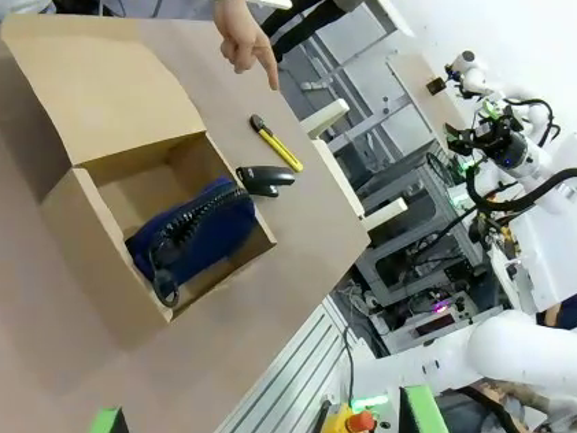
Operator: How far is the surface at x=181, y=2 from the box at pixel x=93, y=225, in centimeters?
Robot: About 251.8cm.
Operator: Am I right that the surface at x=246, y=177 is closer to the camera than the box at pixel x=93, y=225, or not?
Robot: No
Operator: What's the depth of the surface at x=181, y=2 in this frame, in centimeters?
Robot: It's about 261.3cm away.
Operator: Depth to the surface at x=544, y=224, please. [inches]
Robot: I'd estimate 98.2in.
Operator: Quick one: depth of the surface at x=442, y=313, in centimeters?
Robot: The camera is 275.3cm from the surface at x=442, y=313.
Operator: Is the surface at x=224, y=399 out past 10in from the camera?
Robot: Yes
